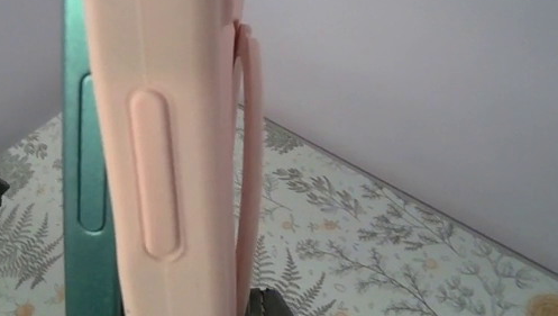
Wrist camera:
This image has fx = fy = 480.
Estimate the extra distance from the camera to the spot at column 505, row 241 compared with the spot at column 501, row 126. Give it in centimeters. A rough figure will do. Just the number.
8
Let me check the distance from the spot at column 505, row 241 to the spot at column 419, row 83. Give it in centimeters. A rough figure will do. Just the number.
17
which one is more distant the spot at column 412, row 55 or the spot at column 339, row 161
spot at column 339, row 161
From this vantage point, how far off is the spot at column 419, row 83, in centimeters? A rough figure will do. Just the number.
40
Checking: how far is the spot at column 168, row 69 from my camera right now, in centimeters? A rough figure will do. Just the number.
4
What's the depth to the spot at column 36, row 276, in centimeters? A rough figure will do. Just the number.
48
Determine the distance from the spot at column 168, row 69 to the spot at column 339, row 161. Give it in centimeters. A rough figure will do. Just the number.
50
